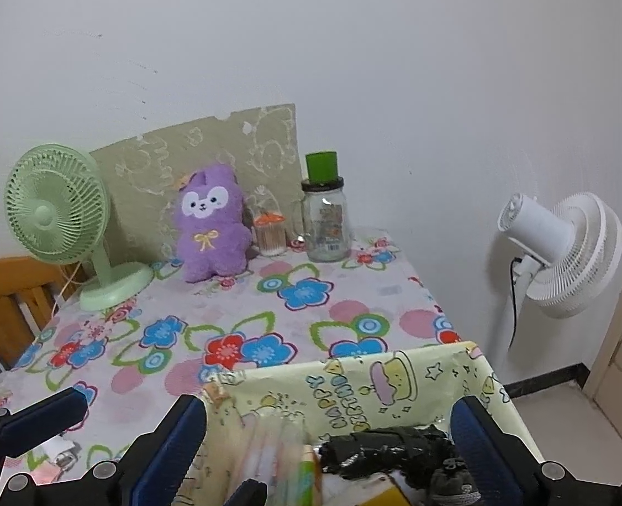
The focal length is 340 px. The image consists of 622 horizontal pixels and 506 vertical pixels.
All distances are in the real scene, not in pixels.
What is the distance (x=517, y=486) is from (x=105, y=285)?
70.8cm

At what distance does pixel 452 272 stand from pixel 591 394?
35.90 inches

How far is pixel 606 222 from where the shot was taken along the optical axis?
0.47m

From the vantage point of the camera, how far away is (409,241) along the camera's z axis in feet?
2.47

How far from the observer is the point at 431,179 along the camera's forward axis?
70.1 cm

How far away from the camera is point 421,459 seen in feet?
0.59

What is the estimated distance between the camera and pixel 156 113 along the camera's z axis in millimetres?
608

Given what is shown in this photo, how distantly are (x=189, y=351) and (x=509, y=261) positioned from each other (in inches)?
30.81

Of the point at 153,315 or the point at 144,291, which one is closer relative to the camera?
the point at 153,315

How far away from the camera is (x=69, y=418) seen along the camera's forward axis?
0.403 feet

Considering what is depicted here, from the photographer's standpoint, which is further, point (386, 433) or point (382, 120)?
point (382, 120)

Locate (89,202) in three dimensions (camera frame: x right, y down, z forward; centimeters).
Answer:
(-35.5, -9.5, 46.3)

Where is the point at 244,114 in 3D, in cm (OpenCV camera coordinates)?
(-13.2, -27.7, 62.9)

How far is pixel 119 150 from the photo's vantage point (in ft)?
2.05

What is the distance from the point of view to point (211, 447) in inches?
7.09

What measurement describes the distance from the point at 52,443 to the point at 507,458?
409mm

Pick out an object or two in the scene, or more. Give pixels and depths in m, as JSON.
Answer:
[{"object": "green desk fan", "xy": [54, 210], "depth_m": 0.433}, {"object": "grey drawstring pouch", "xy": [452, 487], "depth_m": 0.152}, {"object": "yellow-green cartoon-print box", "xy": [364, 387], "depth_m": 0.224}, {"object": "green lid", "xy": [321, 168], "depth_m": 0.546}, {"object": "purple plush", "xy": [209, 227], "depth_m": 0.583}, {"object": "white floor fan", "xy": [563, 255], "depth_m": 0.559}]

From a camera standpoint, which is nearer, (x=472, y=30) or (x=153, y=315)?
(x=153, y=315)
